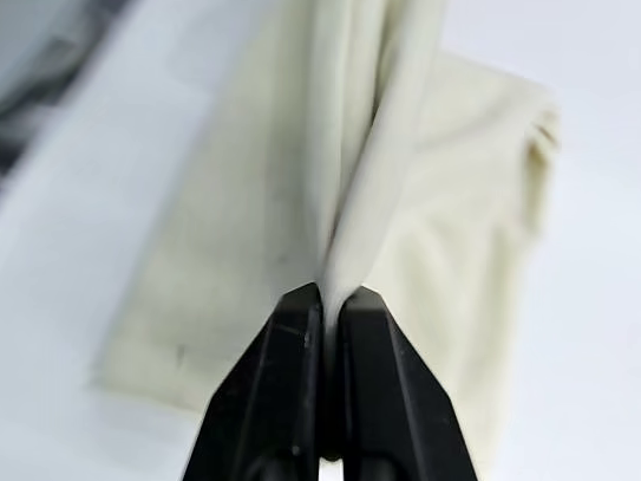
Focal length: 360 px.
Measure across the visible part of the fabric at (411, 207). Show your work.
Real size ≈ 17.5 cm
Opposite edges: (193, 159), (532, 234)
Apparent size = √((532 - 193)² + (234 - 159)²) = 347 px
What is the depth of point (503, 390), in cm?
16.8
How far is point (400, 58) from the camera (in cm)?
11.0
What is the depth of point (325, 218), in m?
0.094
